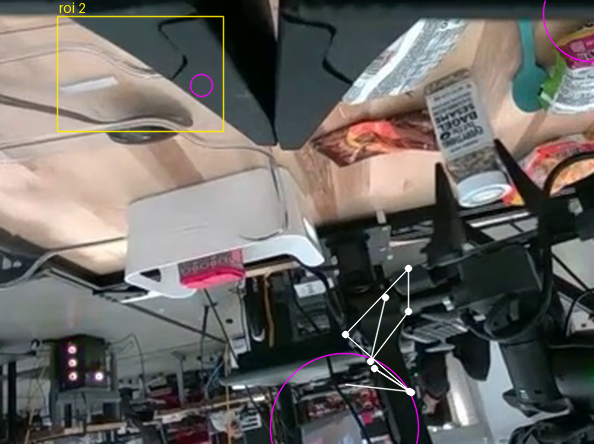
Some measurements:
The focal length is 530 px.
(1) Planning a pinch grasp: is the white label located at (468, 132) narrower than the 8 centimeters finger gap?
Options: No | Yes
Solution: Yes
